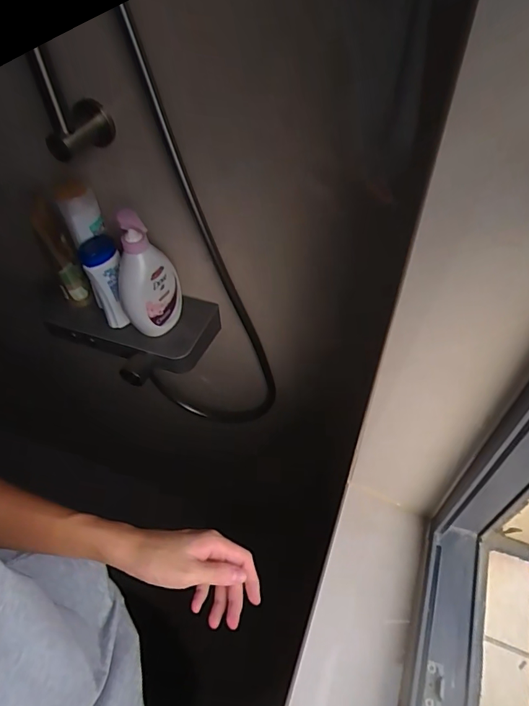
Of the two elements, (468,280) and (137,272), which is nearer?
(468,280)

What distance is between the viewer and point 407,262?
0.28 m

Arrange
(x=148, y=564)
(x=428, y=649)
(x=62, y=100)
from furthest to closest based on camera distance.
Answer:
(x=62, y=100), (x=148, y=564), (x=428, y=649)

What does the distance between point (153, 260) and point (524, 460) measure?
1.735 feet

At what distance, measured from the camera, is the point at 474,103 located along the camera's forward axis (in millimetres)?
193

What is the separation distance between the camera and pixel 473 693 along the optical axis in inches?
15.75

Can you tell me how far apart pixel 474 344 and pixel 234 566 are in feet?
1.11

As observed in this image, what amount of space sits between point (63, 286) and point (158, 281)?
0.20 metres

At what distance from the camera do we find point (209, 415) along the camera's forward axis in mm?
1041

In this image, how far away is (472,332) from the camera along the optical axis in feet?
0.98

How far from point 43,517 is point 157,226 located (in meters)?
0.44

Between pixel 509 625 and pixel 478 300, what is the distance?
0.36 meters

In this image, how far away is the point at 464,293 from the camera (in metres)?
0.28

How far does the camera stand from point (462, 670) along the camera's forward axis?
40.4 cm

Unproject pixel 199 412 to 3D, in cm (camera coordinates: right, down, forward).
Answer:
(-15.2, 13.9, 103.6)

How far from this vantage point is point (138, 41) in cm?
48.8

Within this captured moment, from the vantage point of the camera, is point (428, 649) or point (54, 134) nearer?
point (428, 649)

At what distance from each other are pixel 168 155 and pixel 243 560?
492mm

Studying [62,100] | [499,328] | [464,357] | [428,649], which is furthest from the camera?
[62,100]

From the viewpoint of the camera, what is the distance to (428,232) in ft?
0.84

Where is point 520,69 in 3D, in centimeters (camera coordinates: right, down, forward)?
(10.4, -11.6, 18.2)

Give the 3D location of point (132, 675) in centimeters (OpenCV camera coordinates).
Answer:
(-14.0, 34.2, 47.4)

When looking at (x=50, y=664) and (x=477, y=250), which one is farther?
(x=50, y=664)
